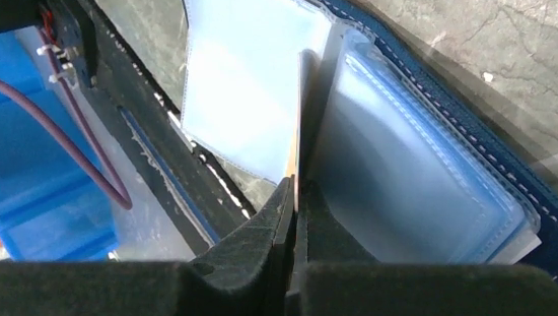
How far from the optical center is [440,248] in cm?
12.0

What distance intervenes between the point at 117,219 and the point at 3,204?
0.15 meters

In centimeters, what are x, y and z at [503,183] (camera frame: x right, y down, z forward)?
(5.3, 0.6, 10.0)

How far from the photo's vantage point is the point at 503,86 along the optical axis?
0.10 meters

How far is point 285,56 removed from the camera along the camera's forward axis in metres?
0.14

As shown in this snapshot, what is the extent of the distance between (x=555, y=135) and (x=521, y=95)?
0.01 metres

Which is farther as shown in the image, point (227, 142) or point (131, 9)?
point (131, 9)

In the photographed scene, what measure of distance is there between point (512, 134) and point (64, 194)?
47.9 centimetres

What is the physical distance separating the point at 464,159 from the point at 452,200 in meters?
0.01

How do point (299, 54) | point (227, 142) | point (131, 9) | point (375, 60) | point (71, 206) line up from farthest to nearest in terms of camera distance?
point (71, 206) → point (131, 9) → point (227, 142) → point (299, 54) → point (375, 60)

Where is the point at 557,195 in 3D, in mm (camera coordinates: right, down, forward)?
(64, 9, 95)

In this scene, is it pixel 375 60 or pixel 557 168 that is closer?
pixel 557 168

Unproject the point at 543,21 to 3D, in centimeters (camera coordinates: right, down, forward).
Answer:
(5.4, -2.8, 8.4)

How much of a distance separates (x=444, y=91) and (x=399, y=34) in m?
0.02

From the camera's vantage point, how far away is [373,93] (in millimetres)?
118

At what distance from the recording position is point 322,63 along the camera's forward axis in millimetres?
132

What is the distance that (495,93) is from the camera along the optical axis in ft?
0.32

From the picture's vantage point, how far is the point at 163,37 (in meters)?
0.24

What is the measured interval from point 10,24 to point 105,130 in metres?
0.11

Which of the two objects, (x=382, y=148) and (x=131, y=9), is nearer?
(x=382, y=148)

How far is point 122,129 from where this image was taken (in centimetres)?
36.5

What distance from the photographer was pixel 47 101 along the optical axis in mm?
531

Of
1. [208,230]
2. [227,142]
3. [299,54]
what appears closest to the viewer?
[299,54]
